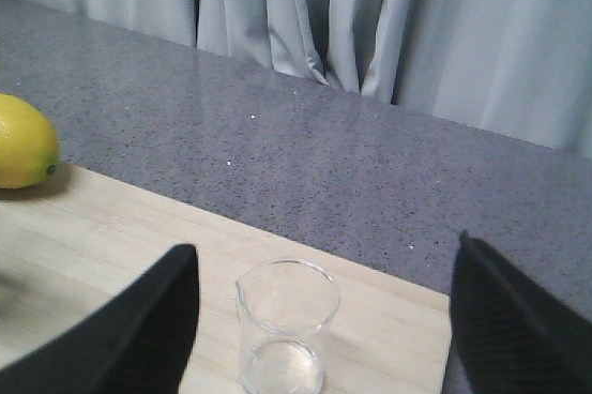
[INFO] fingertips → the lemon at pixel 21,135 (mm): 328
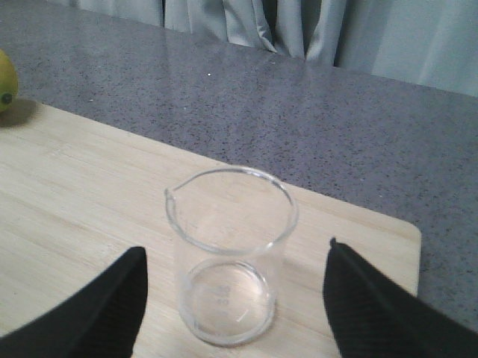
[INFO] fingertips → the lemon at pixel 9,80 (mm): 254
